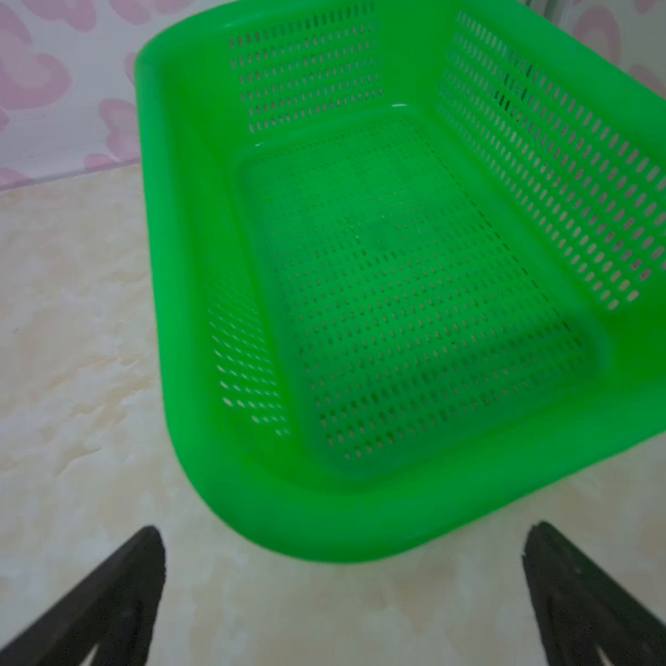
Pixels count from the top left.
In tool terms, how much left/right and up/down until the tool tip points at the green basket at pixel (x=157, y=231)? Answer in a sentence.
Before approaching the green basket, the arm must first move 84 mm left and 48 mm up.
